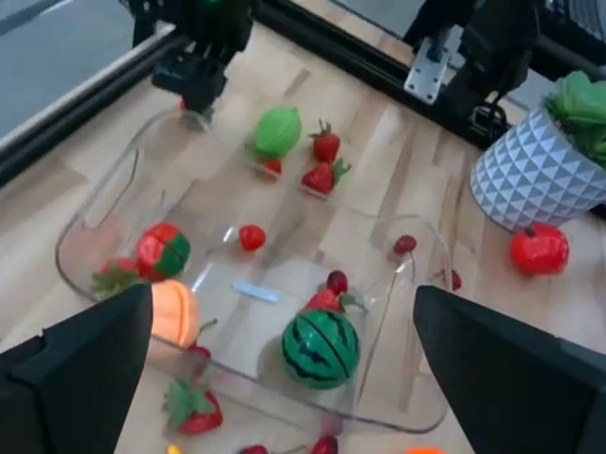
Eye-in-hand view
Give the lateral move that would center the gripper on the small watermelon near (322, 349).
4.3 cm right.
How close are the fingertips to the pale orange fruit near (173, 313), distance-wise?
Approximately 19.7 cm.
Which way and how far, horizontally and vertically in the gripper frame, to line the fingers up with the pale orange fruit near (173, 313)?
6.4 cm left; 9.9 cm down.
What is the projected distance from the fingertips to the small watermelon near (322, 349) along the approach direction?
Approximately 15.1 cm.
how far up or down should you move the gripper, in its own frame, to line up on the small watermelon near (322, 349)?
12.5 cm down.
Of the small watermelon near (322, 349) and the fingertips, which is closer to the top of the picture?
The fingertips.
